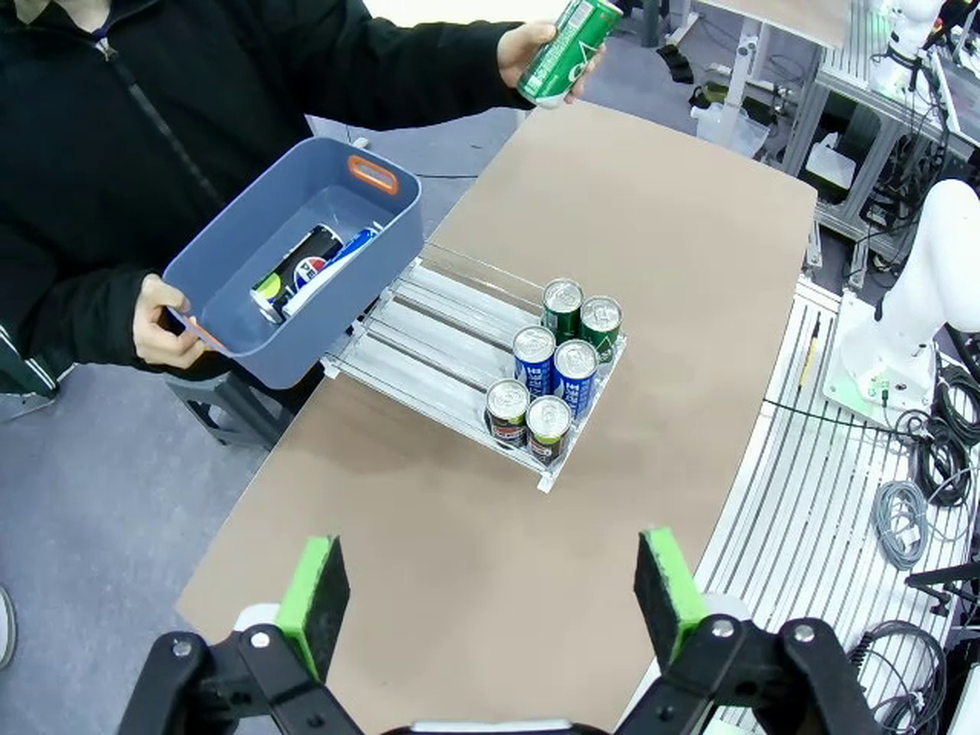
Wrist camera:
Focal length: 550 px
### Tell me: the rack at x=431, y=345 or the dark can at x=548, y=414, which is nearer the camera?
The dark can, it seems.

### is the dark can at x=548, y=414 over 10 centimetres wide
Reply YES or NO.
NO

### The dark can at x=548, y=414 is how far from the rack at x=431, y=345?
Best guess: 0.263 metres.

